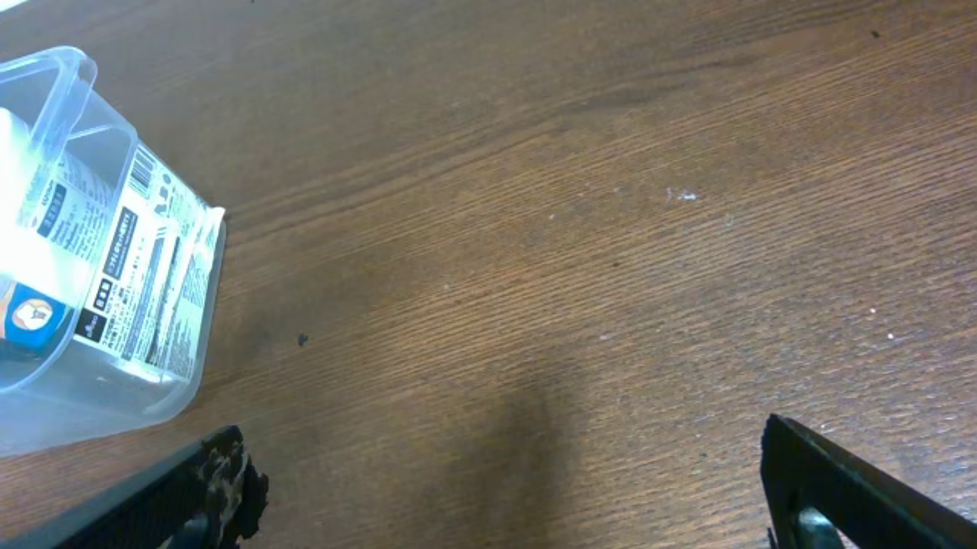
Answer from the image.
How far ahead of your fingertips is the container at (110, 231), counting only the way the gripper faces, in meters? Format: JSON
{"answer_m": 0.098}

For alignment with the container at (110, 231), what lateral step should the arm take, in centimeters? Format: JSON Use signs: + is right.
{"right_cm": -13.8}

